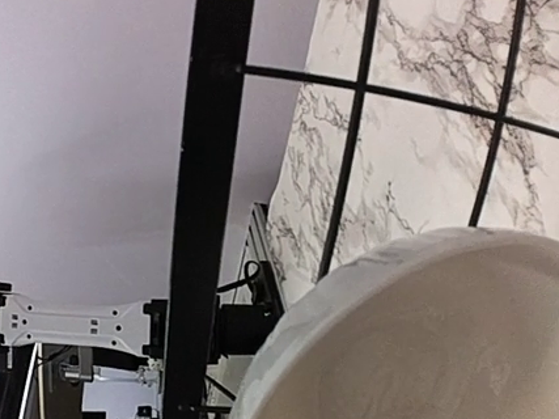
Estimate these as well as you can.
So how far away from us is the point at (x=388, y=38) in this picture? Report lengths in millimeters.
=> 325 mm
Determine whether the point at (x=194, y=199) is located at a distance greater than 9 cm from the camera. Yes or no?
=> yes
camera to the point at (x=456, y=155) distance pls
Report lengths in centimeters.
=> 24.4 cm
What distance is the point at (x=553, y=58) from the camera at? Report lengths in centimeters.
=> 17.3 cm
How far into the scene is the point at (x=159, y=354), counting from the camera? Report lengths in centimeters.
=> 46.4 cm
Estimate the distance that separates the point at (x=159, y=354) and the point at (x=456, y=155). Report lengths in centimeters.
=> 37.1 cm
